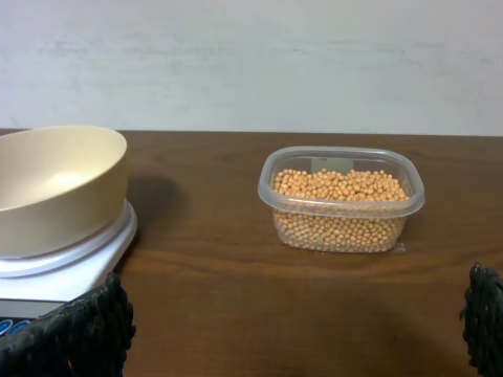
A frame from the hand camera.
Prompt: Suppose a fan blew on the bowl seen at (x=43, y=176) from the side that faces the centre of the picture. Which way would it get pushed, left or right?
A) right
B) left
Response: B

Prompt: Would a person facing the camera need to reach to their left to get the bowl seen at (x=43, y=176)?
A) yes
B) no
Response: B

